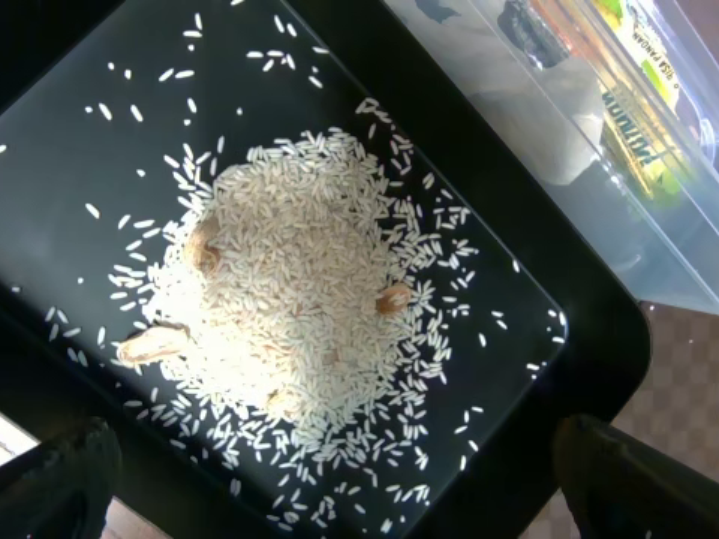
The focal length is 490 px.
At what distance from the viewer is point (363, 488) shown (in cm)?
22.4

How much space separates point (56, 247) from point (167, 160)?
5.4cm

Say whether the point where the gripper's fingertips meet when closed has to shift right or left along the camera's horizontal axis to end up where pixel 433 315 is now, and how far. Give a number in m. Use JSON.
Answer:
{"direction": "right", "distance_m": 0.040}

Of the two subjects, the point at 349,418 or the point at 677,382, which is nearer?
the point at 349,418

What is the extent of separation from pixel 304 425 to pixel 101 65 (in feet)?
0.557

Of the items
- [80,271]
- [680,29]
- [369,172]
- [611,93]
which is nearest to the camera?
[611,93]

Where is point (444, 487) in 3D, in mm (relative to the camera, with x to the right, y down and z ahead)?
(41, 106, 237)

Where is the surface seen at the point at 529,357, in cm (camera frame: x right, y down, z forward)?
(8.4, 4.4, 24.7)

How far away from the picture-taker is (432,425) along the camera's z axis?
23.2 cm

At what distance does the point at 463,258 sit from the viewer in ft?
0.760

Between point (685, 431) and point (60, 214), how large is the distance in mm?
331

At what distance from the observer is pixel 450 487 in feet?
0.779

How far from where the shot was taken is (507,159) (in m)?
0.200

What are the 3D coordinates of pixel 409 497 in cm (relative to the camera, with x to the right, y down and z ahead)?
(2.4, 10.9, 23.2)

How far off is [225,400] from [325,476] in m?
0.059

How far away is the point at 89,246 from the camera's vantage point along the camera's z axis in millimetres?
184

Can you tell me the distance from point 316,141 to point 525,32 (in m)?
0.092

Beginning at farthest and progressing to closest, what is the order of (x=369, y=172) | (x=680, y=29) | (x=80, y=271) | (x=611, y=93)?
(x=680, y=29)
(x=369, y=172)
(x=80, y=271)
(x=611, y=93)

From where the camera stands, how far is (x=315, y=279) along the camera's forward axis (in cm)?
21.0

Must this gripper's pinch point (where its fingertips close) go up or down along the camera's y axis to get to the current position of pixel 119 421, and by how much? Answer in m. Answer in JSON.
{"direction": "down", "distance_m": 0.027}

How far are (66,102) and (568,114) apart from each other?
0.625 feet

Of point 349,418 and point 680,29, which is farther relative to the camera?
point 680,29

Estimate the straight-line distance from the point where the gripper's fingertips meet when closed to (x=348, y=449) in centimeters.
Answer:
13.5

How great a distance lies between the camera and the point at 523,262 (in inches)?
9.46

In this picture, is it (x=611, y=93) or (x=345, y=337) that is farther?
(x=345, y=337)

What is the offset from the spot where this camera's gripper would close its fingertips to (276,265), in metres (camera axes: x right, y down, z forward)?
(-0.029, -0.036, 0.110)

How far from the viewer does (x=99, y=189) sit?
184 millimetres
